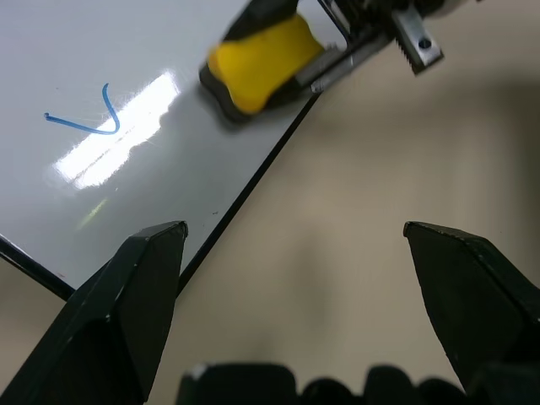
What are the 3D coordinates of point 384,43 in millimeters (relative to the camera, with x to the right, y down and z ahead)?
(59, -83, 170)

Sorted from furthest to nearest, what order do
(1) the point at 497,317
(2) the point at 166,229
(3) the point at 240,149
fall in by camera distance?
(3) the point at 240,149
(2) the point at 166,229
(1) the point at 497,317

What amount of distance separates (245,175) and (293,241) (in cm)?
4.5

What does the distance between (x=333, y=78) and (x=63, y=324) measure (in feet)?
0.526

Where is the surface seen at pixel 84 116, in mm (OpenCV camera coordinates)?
(-82, -39, 147)

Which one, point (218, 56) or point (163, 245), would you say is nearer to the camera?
point (163, 245)

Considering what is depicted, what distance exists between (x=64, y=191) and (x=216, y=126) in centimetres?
8.1

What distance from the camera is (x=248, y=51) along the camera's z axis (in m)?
0.167

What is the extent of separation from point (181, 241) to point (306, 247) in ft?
0.305

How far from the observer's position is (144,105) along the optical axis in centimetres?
16.4

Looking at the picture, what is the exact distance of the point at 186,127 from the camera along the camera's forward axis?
173 mm

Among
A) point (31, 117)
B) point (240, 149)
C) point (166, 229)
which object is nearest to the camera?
point (166, 229)

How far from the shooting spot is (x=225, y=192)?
17.9 cm

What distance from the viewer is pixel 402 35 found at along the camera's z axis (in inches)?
6.12

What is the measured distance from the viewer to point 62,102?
5.64 inches

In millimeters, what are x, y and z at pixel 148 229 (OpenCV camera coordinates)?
(-34, 7, 95)

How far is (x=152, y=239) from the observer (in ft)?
0.252

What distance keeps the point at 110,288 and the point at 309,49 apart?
0.523 ft

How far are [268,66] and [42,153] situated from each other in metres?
0.110

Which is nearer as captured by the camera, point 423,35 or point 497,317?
point 497,317

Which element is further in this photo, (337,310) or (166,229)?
(337,310)

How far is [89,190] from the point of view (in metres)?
0.142

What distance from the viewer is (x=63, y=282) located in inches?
5.04
